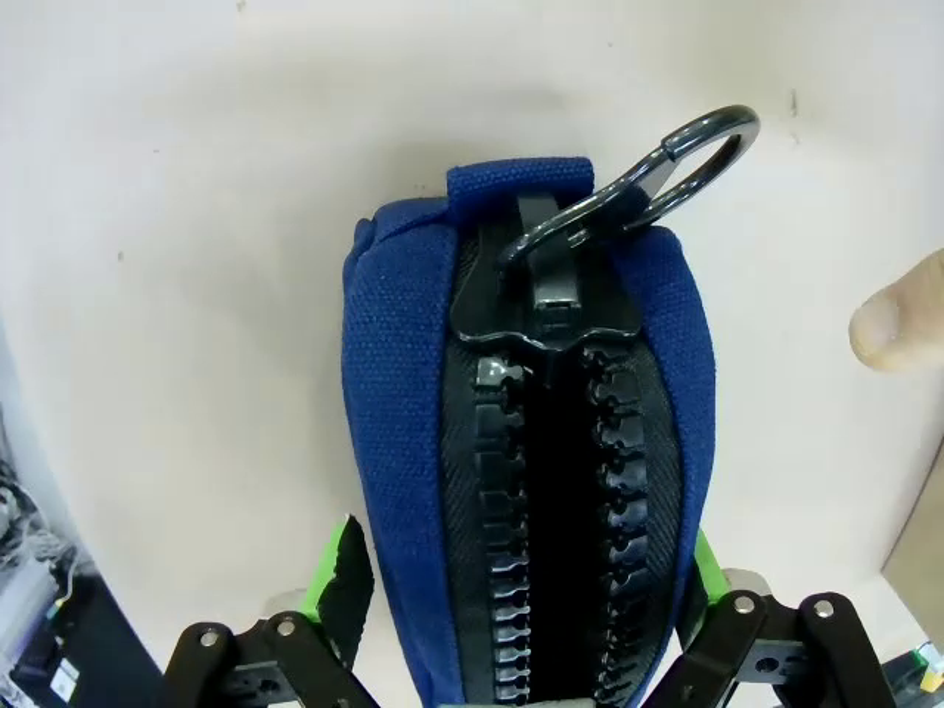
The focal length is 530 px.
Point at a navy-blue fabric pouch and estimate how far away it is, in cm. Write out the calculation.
Position in the image: (536, 472)
Edge pixels: (351, 432), (713, 432)
Apparent size = 713 - 351 = 362 px
Actual size ~ 7.0 cm
Distance = focal length * actual size / apparent size = 530 * 7.0 / 362 = 10.2 cm
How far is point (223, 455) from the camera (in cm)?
19.9
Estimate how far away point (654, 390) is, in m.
0.09
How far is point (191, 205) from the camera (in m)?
0.16
